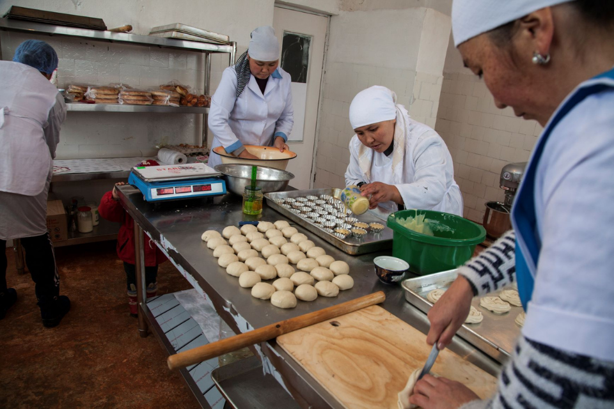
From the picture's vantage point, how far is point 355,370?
1.01 meters

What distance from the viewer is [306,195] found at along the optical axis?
7.73 feet

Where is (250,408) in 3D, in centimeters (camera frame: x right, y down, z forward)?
(-21, 74, 148)

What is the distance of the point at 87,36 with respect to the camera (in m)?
3.11

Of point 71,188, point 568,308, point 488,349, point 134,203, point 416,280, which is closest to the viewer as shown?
point 568,308

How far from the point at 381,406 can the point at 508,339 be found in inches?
21.2

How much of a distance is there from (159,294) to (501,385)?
9.74 ft

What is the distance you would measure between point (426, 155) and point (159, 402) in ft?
6.34

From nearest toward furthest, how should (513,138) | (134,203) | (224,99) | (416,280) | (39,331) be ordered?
(416,280) → (134,203) → (39,331) → (224,99) → (513,138)

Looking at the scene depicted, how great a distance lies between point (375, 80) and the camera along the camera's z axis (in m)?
4.66

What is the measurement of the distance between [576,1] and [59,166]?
12.4 ft

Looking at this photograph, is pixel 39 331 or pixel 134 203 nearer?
pixel 134 203

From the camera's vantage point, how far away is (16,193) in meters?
2.38

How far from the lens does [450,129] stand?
5.61m

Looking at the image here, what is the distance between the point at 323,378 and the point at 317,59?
188 inches

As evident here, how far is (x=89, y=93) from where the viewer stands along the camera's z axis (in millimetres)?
3348

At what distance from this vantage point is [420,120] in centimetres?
445

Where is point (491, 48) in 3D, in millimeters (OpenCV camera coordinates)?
(282, -239, 621)

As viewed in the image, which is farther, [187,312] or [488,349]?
[187,312]

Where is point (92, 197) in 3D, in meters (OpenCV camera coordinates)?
(-2.11, -0.07, 4.00)

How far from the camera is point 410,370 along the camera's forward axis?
1.03 m

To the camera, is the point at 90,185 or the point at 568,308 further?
the point at 90,185

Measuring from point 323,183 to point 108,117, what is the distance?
9.03ft
